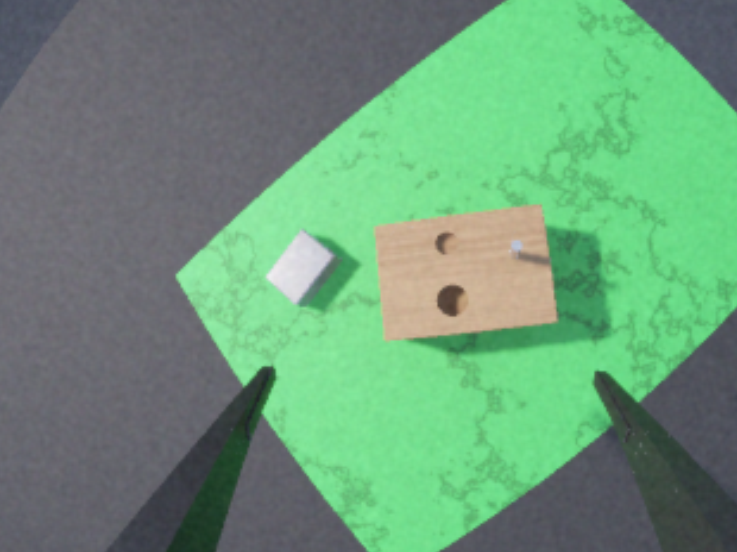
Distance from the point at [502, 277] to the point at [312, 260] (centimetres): 11.5
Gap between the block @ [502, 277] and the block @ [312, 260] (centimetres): 3.2
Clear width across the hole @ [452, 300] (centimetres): 1.6
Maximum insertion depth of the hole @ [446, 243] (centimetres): 0.5
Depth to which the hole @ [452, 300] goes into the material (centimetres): 1.2
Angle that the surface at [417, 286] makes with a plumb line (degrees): 90
